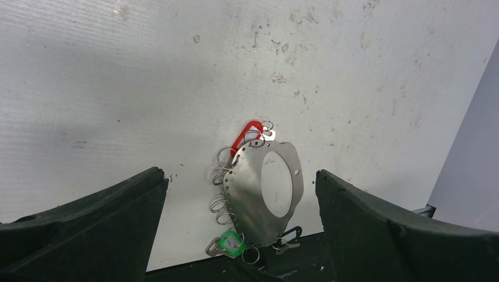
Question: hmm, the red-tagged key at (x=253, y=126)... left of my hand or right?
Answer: Right.

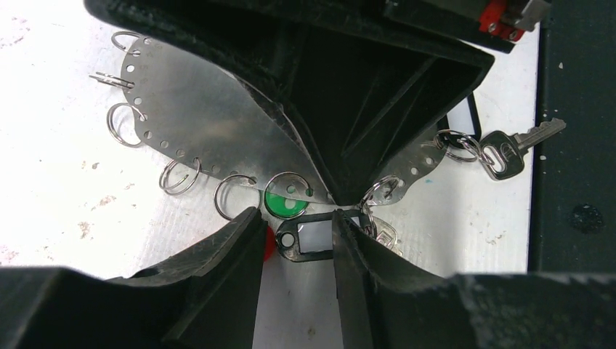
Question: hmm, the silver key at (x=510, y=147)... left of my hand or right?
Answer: Right.

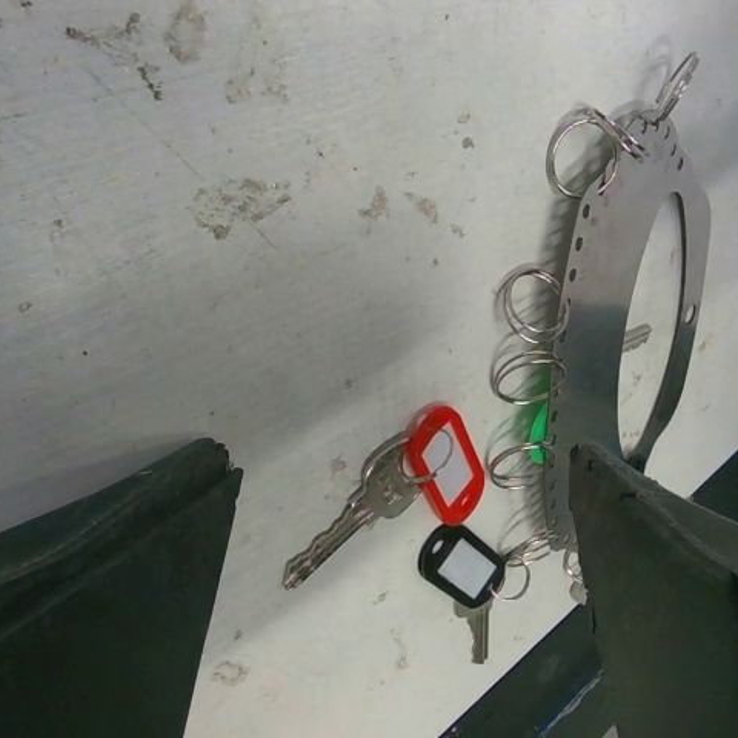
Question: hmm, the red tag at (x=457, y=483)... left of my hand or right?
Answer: Right.

